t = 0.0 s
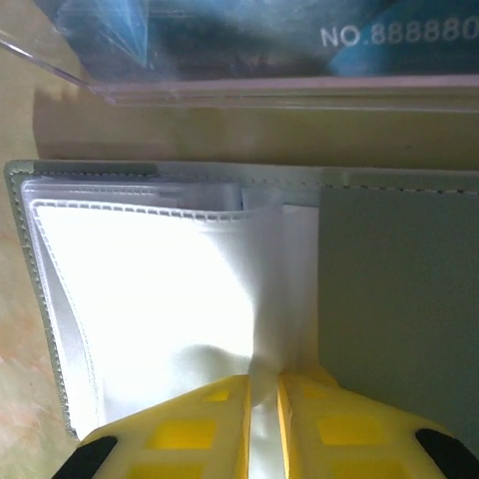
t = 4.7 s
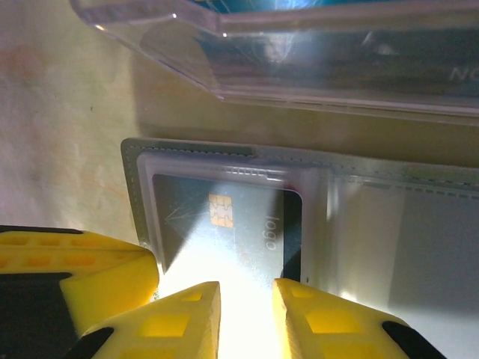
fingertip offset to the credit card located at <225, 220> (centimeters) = left 0.7, then up 2.1, then forward 1.1
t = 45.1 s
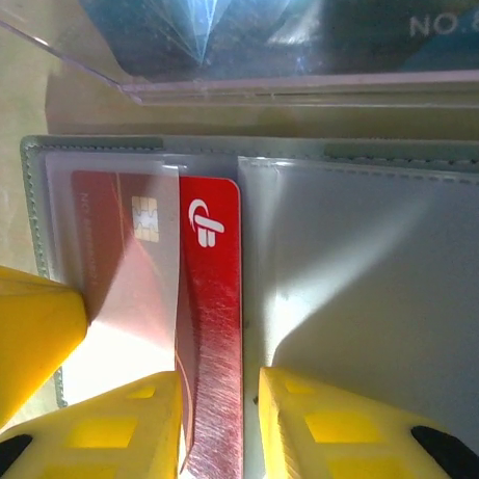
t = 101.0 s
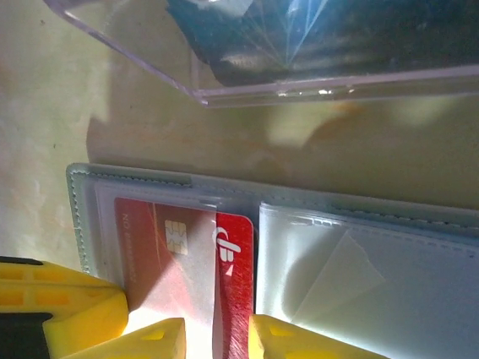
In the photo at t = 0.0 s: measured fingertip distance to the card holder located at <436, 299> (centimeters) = 4.6
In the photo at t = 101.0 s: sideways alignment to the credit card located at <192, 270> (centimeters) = left 0.8
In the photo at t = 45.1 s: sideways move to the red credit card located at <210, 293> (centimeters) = left 0.2
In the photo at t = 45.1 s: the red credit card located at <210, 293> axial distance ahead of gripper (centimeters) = 0.9
